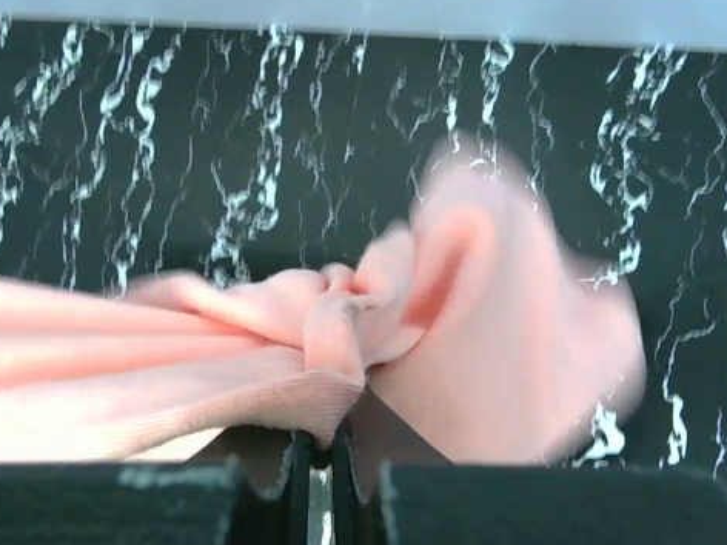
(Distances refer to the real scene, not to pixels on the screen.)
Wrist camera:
The Euclidean distance from the spot at (536, 5) to the spot at (712, 66) measures 17.2 cm.
From where the picture was taken, the spot at (712, 66) is about 56.4 cm away.
The spot at (547, 194) lies at roughly 54.8 cm from the camera.
The range from the camera to the spot at (698, 145) is 54.6 cm.
The distance from the camera to the spot at (536, 5) comes out to 54.4 cm.
